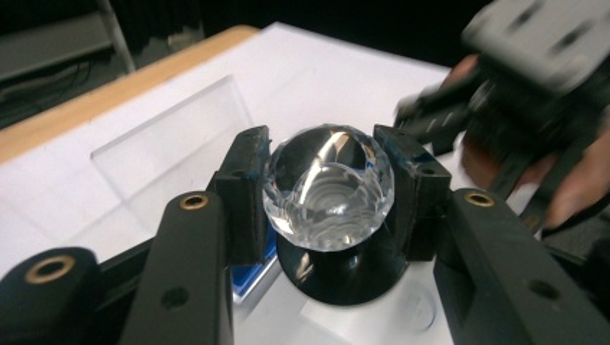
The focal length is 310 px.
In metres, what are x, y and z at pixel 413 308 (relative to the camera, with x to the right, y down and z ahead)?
(0.081, 0.101, 0.233)

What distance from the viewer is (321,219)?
0.087 m

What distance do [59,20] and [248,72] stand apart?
1.465 metres

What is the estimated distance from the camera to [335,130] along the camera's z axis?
93 millimetres

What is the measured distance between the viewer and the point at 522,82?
0.477ft

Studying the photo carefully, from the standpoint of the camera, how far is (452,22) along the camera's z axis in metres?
0.779

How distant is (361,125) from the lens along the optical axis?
15.61 inches

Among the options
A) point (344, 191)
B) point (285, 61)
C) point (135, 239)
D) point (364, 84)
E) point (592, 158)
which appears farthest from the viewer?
point (285, 61)

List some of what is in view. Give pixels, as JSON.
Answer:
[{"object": "clear faceted ball", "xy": [327, 189]}]

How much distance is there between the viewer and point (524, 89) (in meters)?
0.149

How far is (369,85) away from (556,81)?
351 mm

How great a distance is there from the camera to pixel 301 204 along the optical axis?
8.8 centimetres

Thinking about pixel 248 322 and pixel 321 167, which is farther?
pixel 248 322

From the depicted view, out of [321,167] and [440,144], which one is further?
[440,144]

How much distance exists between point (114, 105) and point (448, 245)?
483mm

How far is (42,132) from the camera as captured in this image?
15.31 inches

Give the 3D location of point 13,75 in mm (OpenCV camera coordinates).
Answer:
(-1251, -419, 1331)
